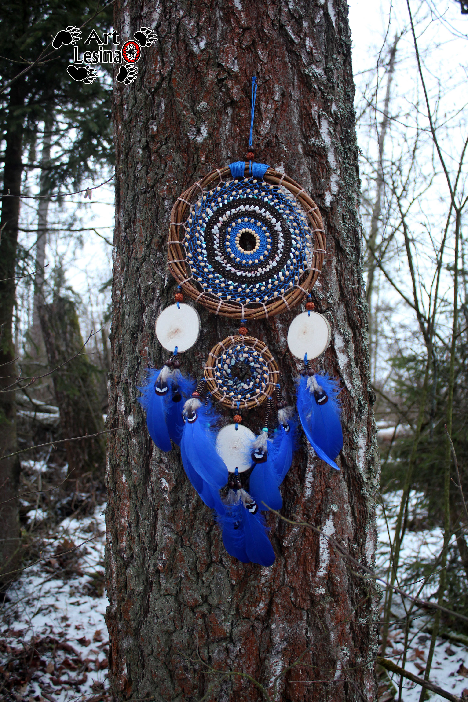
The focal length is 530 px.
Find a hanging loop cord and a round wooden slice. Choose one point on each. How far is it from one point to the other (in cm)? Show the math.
Hanging loop cord: pixel (252, 117), depth ≈ 66.6 cm
Round wooden slice: pixel (235, 446), depth ≈ 66.3 cm
Difference in the image plane ≈ 41.7 cm
Depth difference = 66.6 − 66.3 = 0.3 cm
Distance = √(difference in the image plane² + depth difference²) = √(41.7² + 0.3²) = 41.7 cm
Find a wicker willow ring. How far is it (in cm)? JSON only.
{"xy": [246, 243], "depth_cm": 69.0}
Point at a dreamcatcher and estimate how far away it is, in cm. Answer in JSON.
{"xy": [241, 281], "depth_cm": 67.3}
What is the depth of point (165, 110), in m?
0.704
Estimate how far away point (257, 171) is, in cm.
65.7
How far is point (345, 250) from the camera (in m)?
0.721
